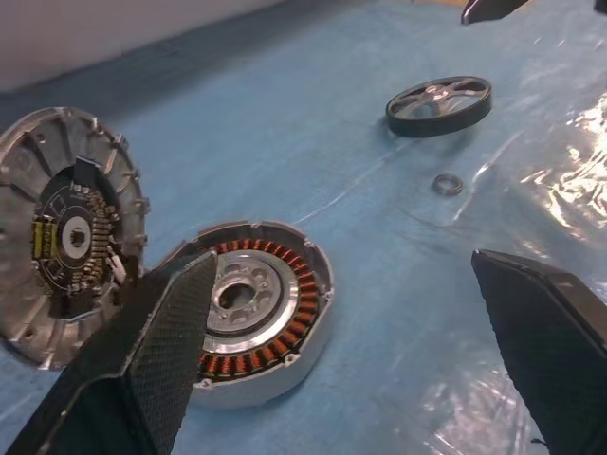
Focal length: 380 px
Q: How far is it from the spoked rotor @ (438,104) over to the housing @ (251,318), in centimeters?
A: 24.3
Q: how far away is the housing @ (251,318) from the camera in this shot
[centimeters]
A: 16.9
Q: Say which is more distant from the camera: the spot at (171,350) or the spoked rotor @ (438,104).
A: spoked rotor @ (438,104)
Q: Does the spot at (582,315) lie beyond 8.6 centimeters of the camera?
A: No.
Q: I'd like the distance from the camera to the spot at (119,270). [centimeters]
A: 15.8
